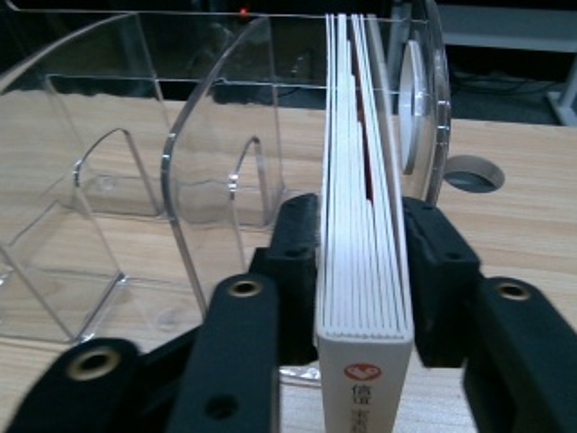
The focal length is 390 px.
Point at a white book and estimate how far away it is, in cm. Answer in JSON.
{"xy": [363, 271], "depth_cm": 8.2}
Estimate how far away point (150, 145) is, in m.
0.25
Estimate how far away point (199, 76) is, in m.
0.24
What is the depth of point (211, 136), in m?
0.15
